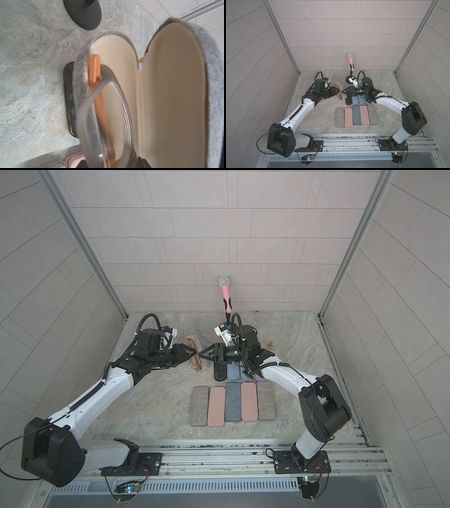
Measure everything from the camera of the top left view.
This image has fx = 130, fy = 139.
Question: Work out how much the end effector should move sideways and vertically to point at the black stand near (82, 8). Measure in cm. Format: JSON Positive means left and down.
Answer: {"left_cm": 8.1, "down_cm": -10.9}

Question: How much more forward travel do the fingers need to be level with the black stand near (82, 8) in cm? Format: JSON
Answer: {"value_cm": 32.2}

